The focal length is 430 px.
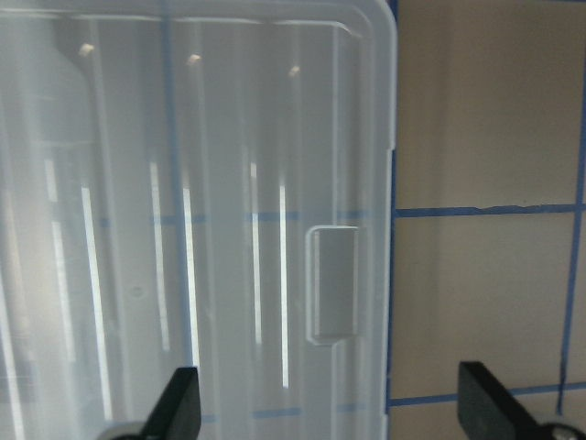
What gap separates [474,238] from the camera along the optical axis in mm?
503

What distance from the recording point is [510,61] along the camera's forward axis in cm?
46.8

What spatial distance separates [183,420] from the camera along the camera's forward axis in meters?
0.125

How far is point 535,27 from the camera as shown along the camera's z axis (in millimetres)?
463

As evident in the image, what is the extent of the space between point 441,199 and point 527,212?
0.110 metres

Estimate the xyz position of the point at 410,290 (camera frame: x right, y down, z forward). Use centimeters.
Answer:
(13.8, 8.2, 50.6)

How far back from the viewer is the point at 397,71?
0.455 m

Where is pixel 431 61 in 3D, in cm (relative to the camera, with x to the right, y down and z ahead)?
(14.8, -17.2, 45.7)

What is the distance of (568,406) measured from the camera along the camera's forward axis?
22.22 inches

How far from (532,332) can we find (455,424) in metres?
0.154

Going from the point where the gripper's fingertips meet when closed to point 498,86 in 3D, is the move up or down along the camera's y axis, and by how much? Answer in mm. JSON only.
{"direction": "up", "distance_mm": 208}

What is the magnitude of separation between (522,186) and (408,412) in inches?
12.23

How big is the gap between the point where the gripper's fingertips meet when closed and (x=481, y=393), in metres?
0.055

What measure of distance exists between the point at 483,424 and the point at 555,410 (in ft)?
1.833

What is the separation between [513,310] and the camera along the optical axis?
527 mm

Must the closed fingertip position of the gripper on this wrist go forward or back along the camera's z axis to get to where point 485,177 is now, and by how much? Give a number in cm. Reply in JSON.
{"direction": "forward", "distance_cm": 33.0}

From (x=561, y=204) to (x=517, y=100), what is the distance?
139 mm

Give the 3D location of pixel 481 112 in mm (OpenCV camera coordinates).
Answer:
(209, -122, 475)

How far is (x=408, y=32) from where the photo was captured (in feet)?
1.472

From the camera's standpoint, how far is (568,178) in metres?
0.503

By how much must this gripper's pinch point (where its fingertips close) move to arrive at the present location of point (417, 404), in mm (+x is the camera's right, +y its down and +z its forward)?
(143, 173, 375)

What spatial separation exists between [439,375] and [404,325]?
8.5cm
